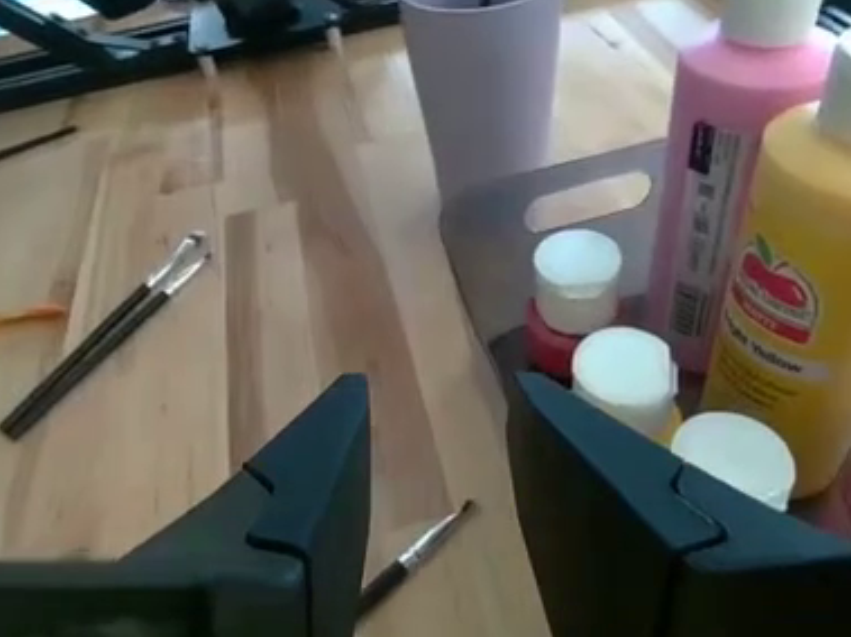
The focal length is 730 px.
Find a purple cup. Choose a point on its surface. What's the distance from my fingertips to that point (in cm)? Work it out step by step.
Where the fingertips would meet: pixel (451, 396), depth ≈ 10.9 cm
Purple cup: pixel (483, 50), depth ≈ 32.7 cm
Forward = object depth - fingertip depth = 32.7 - 10.9 = 21.8 cm
Right of the fingertips ≈ 3.6 cm
Down from the fingertips ≈ -11.8 cm
Straight-line distance = √(forward² + right² + down²) = √(21.8² + 3.6² + (-11.8)²) = 25.0 cm
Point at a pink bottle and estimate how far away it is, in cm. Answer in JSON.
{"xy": [753, 70], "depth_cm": 21.8}
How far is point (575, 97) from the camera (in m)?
0.489
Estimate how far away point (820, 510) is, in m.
0.252
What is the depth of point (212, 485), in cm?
30.5
